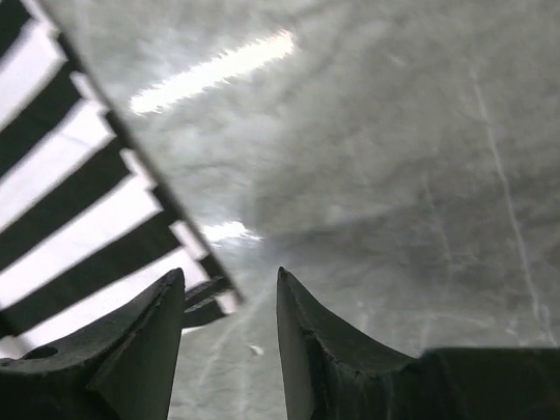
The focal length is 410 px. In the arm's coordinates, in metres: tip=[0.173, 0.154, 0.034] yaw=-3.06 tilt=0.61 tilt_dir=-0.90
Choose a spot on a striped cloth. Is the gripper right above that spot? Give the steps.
Striped cloth: pixel (40, 223)
Where the gripper would land: (257, 249)
Error right in the image ≈ -0.119 m
Error up in the image ≈ -0.002 m
Image right, in the arm's axes = (cos(yaw), sin(yaw)) = (cos(-3.06), sin(-3.06)) = (-0.997, -0.082)
Image up, in the arm's axes = (-sin(yaw), cos(yaw)) = (0.082, -0.997)
Move = error right × image right + error up × image up = -0.119 × (-0.997, -0.082) + (-0.002) × (0.082, -0.997) = (0.118, 0.012) m
Target = tip + move = (0.173, 0.154) + (0.118, 0.012) = (0.291, 0.166) m
Distance to move = √(0.118² + 0.012²) = 0.119 m
Lined up (within 0.02 m)? 0.119 ≥ 0.02, so no
